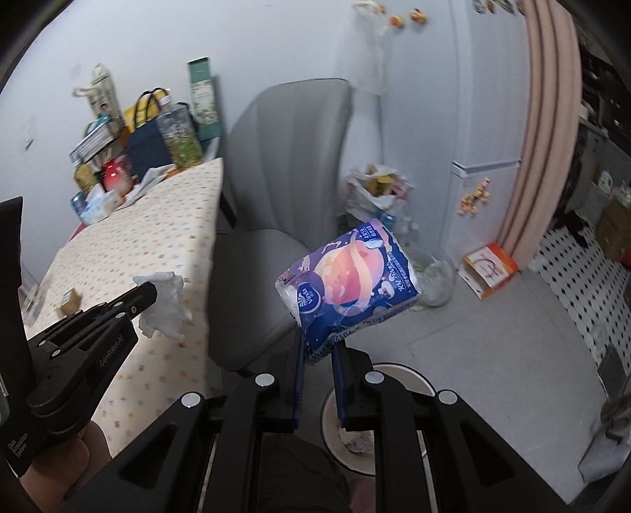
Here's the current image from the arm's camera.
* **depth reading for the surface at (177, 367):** 196 mm.
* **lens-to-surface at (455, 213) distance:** 789 mm.
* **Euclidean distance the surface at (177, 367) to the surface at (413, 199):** 1102 mm.
